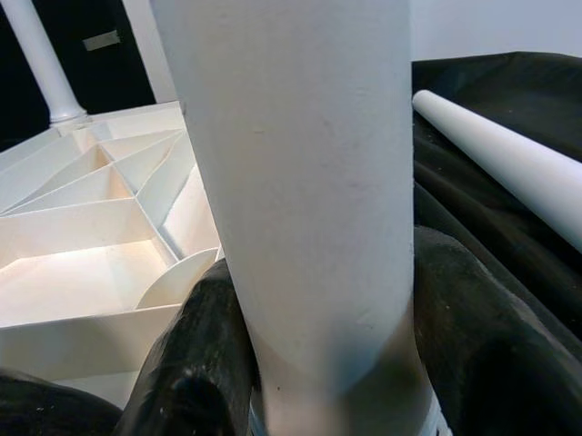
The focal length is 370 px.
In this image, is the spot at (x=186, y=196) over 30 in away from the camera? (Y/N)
N.
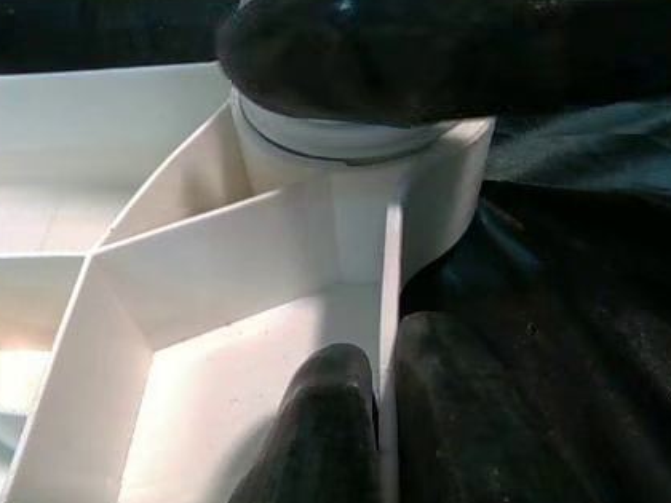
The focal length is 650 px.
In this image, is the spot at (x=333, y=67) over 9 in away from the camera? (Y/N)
N.
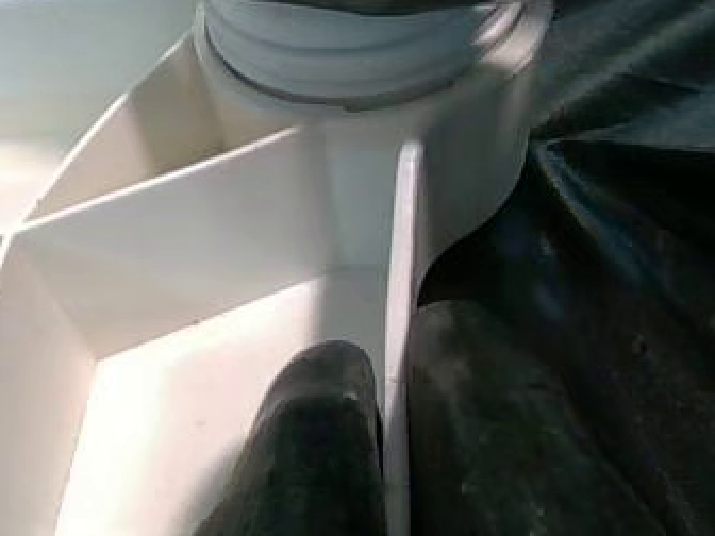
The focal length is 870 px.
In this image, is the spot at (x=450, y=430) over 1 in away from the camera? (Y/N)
Y.
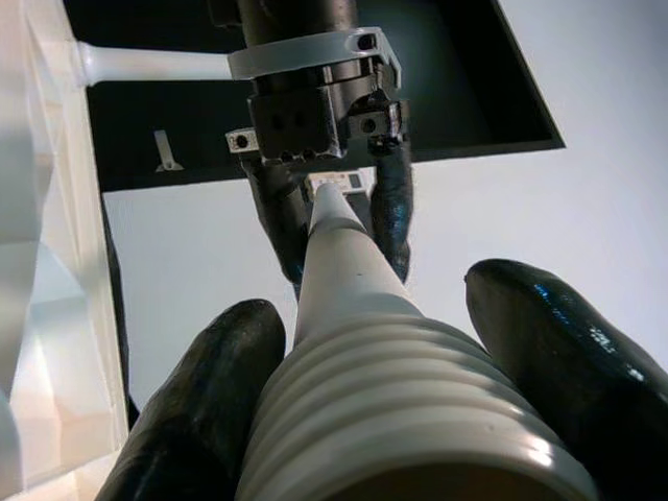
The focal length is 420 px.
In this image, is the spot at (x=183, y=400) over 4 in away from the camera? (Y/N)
N.
